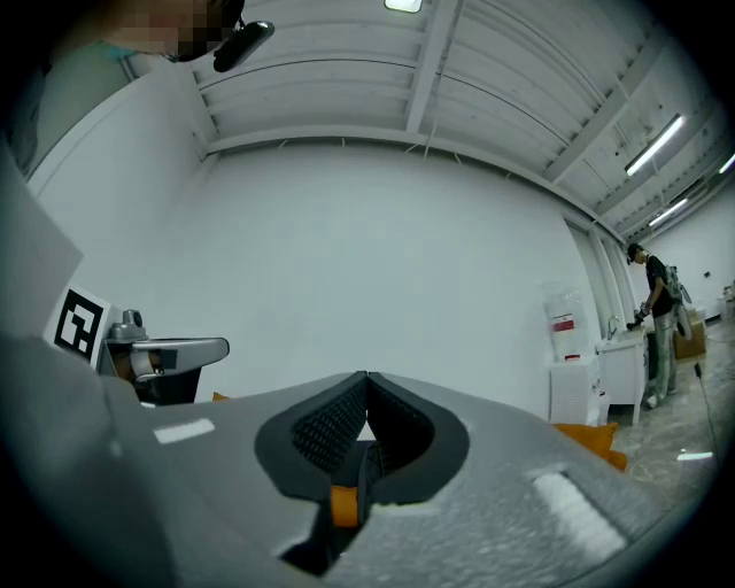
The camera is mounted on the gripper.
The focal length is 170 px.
Question: How much distance separates the camera from pixel (280, 233) (cm)? Roughly is fine.
Answer: 94 cm

Question: How much distance separates the camera from pixel (383, 194) (cm)? Roughly is fine.
Answer: 109 cm

Question: How much distance separates the camera from pixel (303, 156) (cm)? Roughly is fine.
Answer: 119 cm

Question: How much distance separates the camera from pixel (294, 147) (cm)? Roughly is fine.
Answer: 124 cm

Question: How much distance separates the camera from pixel (348, 342) (cm)? Roughly is fine.
Answer: 78 cm

